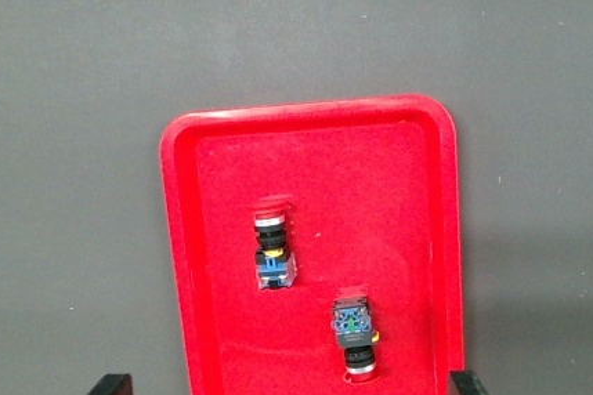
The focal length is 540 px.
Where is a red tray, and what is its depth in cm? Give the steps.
Location: (364, 170)
Opposite edges: (177, 288), (461, 268)
Apparent span = √((461 − 177)² + (288 − 268)²) = 285 px
True span ≈ 26.7 cm
Depth = focal length × true span ÷ apparent span = 540 × 26.7 ÷ 285 = 50.6 cm
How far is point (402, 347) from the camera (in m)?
0.522
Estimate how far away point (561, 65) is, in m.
0.460
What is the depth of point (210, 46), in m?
0.493
